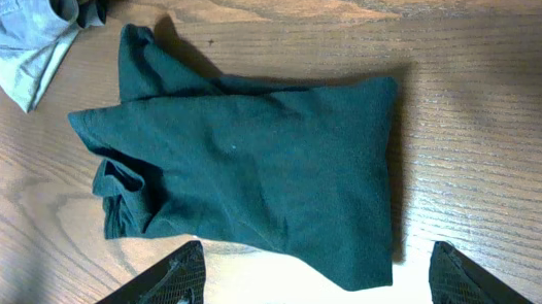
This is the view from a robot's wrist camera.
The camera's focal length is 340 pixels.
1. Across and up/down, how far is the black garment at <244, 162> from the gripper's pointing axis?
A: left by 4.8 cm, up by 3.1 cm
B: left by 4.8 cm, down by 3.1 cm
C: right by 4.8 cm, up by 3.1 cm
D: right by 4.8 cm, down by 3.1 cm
B: left by 4.8 cm, down by 3.1 cm
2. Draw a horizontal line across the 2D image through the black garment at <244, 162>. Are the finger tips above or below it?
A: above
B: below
B: below
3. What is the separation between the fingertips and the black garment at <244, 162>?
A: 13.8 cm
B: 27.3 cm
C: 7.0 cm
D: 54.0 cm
A: 13.8 cm
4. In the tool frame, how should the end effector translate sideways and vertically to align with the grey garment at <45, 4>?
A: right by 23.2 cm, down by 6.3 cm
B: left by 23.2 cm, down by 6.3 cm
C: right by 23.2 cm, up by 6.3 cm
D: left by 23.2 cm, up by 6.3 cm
D: left by 23.2 cm, up by 6.3 cm
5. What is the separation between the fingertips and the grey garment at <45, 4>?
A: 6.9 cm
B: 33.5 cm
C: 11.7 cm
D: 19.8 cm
B: 33.5 cm
